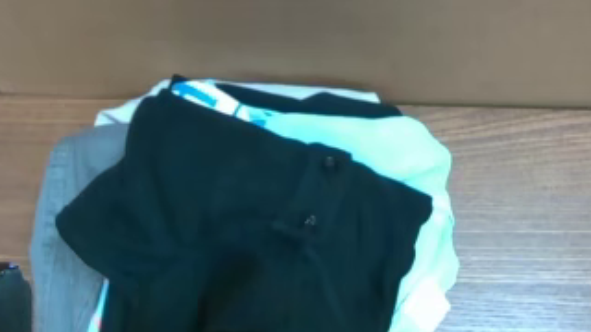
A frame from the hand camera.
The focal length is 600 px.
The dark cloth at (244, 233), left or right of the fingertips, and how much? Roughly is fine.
0.04 m left.
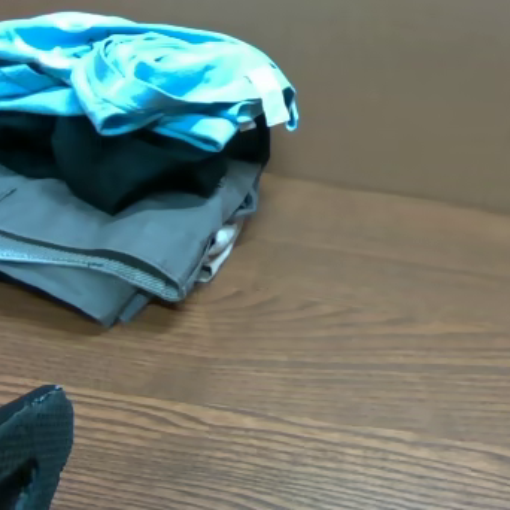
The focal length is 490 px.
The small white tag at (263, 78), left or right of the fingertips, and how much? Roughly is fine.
0.03 m left.
